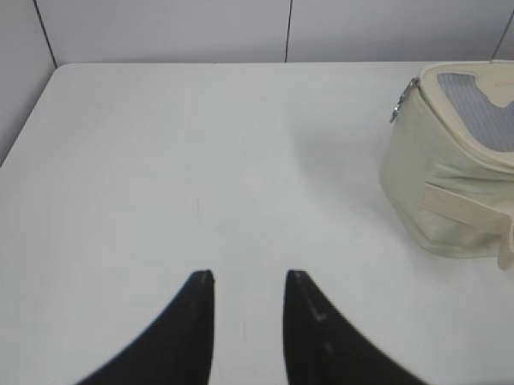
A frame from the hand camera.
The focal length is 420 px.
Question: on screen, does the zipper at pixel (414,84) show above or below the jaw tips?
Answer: The zipper at pixel (414,84) appears above the jaw tips in the picture.

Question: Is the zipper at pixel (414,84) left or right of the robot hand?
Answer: That's right.

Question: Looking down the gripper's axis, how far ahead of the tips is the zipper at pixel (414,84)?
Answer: Close to 0.314 m.

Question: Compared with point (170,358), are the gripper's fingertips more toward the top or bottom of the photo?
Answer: The gripper's fingertips are nearer the top of the photo than point (170,358).

